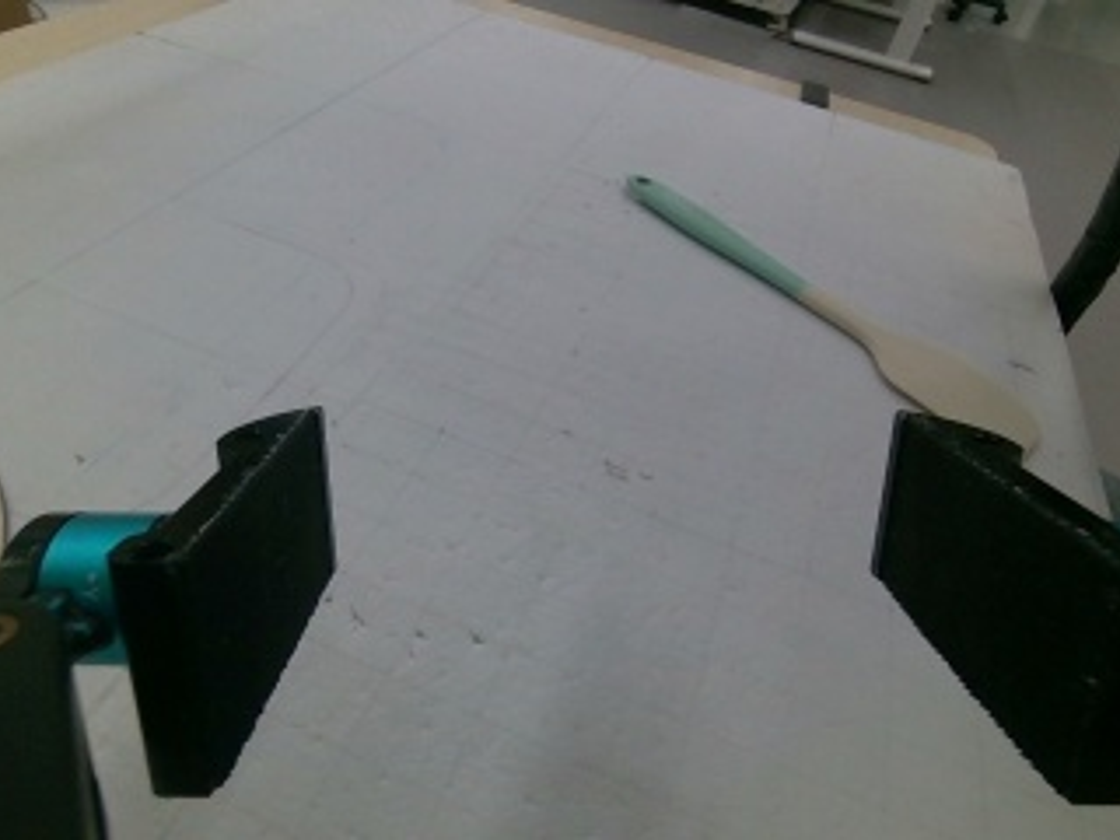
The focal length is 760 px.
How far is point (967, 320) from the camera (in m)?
0.34
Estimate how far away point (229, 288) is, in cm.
27.8
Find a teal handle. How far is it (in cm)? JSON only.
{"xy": [652, 194], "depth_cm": 36.1}
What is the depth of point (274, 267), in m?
0.29
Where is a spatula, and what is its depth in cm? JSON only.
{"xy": [925, 372], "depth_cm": 30.4}
